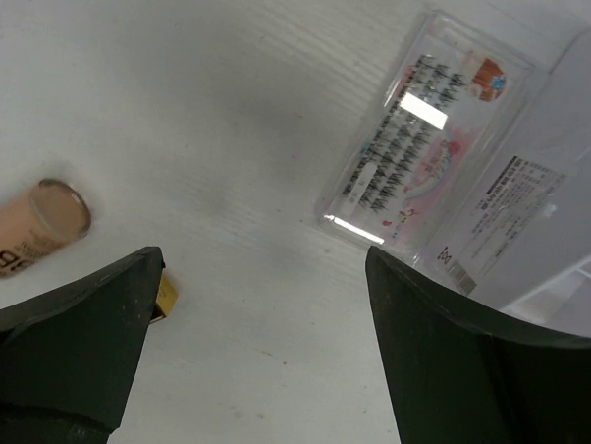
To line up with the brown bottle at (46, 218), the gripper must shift left.
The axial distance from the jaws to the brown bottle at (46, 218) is 3.5 cm.
